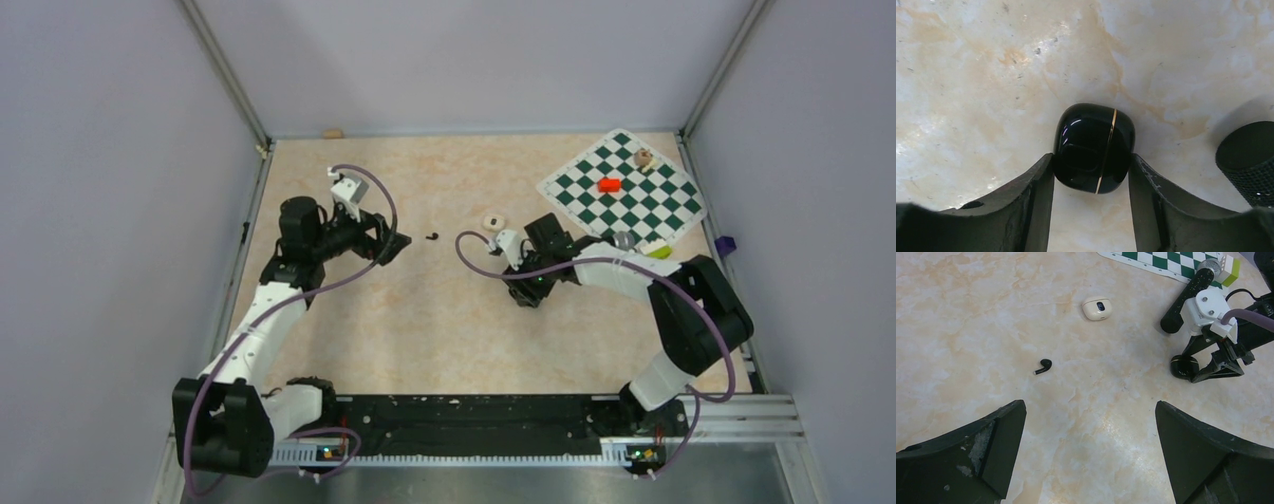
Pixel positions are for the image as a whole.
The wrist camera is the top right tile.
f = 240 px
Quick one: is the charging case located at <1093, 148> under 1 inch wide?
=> No.
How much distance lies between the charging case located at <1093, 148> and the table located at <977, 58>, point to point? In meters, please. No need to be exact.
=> 0.08
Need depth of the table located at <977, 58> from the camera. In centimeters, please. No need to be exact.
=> 13
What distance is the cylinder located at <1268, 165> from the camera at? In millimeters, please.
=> 112
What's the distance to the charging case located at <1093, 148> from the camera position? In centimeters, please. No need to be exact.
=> 13
